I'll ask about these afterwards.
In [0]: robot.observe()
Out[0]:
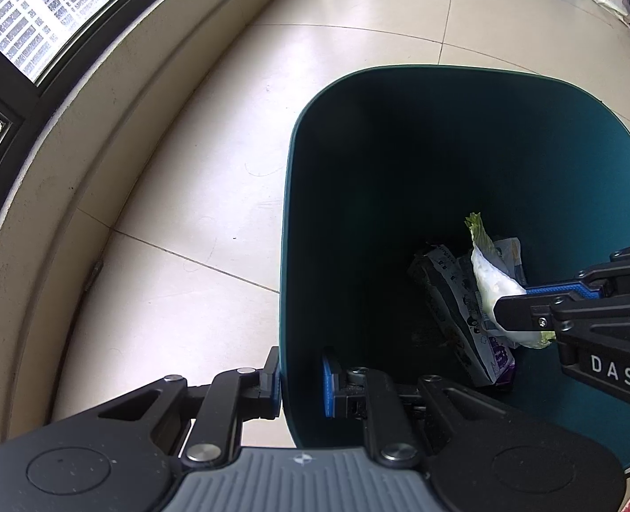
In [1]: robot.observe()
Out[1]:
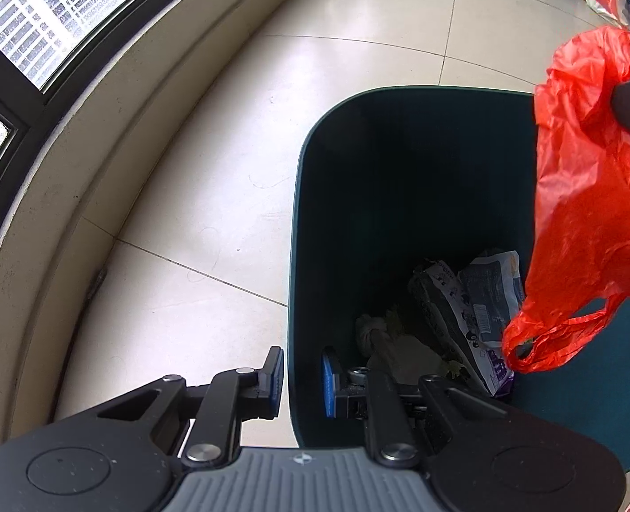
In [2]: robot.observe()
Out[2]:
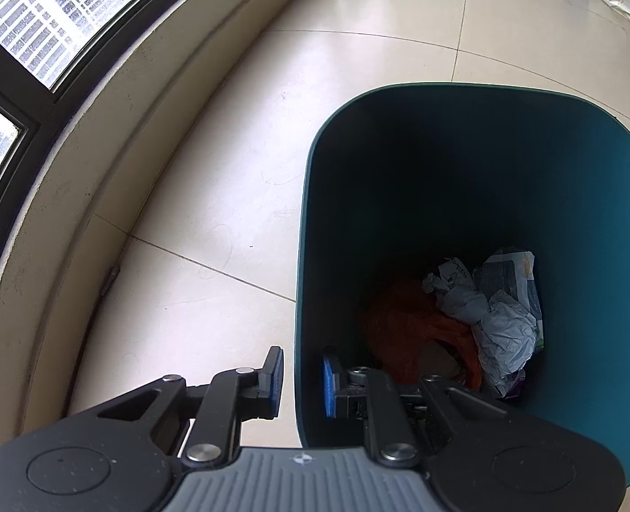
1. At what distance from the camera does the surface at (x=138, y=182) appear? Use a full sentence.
From the lens, the surface at (x=138, y=182) is about 47.4 centimeters away.
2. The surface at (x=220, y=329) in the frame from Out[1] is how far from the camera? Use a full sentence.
The distance between the lens and the surface at (x=220, y=329) in the frame from Out[1] is 38.5 centimeters.
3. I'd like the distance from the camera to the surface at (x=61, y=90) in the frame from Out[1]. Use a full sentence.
The distance from the camera to the surface at (x=61, y=90) in the frame from Out[1] is 40.6 centimeters.
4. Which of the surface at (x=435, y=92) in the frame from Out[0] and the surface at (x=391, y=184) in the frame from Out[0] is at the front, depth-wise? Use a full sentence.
The nearer to the camera, of the surface at (x=435, y=92) in the frame from Out[0] and the surface at (x=391, y=184) in the frame from Out[0], is the surface at (x=435, y=92) in the frame from Out[0].
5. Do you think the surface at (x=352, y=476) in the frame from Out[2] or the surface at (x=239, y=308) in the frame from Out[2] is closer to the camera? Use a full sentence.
Weighing the surface at (x=352, y=476) in the frame from Out[2] against the surface at (x=239, y=308) in the frame from Out[2] for camera distance, the nearer is the surface at (x=352, y=476) in the frame from Out[2].
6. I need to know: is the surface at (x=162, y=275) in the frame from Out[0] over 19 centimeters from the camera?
yes
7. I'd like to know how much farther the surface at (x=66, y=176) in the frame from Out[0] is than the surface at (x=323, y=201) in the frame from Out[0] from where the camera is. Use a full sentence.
The surface at (x=66, y=176) in the frame from Out[0] is farther from the camera than the surface at (x=323, y=201) in the frame from Out[0] by 20.1 centimeters.
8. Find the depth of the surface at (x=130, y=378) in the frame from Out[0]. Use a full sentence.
Measured from the camera, the surface at (x=130, y=378) in the frame from Out[0] is 37.6 centimeters away.
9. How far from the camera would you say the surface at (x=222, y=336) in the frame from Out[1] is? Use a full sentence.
The camera sees the surface at (x=222, y=336) in the frame from Out[1] at a depth of 38.1 centimeters.
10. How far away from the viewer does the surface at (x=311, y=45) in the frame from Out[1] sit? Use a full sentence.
The surface at (x=311, y=45) in the frame from Out[1] is at a depth of 54.6 centimeters.
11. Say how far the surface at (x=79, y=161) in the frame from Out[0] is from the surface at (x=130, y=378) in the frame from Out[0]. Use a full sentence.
The surface at (x=79, y=161) in the frame from Out[0] and the surface at (x=130, y=378) in the frame from Out[0] sit about 32.6 centimeters from each other.
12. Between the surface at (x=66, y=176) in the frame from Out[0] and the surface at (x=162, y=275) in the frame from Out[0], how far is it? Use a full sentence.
Measured in 3D, the distance from the surface at (x=162, y=275) in the frame from Out[0] to the surface at (x=66, y=176) in the frame from Out[0] is 21.7 centimeters.
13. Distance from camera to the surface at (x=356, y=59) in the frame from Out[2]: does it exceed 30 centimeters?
yes
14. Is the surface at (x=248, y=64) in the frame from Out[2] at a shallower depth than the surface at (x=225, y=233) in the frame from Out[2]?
no
